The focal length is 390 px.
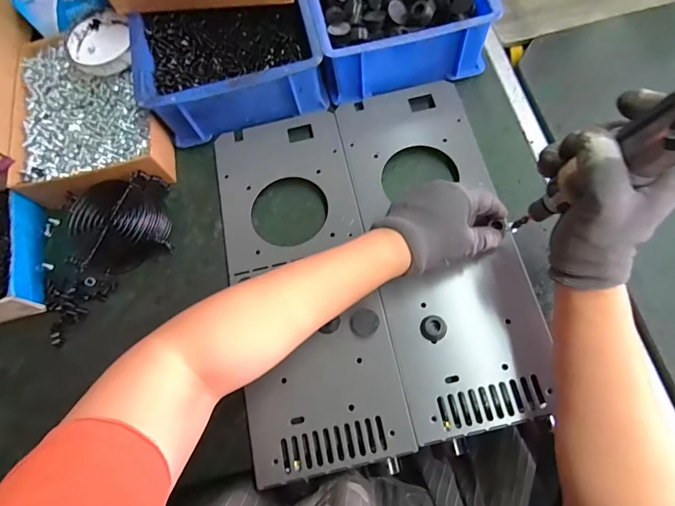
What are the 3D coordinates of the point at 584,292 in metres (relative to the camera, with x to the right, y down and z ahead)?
(0.180, 0.029, 0.276)

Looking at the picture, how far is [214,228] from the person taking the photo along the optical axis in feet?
1.53

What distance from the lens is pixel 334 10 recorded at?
456mm

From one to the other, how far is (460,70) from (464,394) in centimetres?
37.7

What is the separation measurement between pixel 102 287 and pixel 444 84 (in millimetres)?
464

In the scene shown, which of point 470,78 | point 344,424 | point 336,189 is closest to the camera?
point 344,424

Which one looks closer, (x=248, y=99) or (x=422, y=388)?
(x=422, y=388)

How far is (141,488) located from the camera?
0.22 meters

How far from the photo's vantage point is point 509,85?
1.608 feet

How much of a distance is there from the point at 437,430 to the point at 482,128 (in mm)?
345

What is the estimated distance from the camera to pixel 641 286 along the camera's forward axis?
0.39 metres

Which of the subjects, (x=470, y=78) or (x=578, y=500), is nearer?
(x=578, y=500)

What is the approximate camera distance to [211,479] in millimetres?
384

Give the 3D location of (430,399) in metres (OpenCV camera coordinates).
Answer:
(0.088, 0.138, 0.362)

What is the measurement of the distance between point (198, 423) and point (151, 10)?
0.46m

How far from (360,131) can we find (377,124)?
0.89 inches

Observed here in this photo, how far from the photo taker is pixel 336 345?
0.38 metres

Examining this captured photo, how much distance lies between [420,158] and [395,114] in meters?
0.07

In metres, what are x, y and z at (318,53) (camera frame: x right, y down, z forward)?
(-0.019, -0.211, 0.426)

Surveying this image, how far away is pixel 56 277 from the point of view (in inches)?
18.23

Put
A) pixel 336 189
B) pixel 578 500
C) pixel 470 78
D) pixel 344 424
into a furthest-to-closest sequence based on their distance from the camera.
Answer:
pixel 470 78, pixel 336 189, pixel 344 424, pixel 578 500

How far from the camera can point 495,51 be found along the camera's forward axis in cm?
51.1
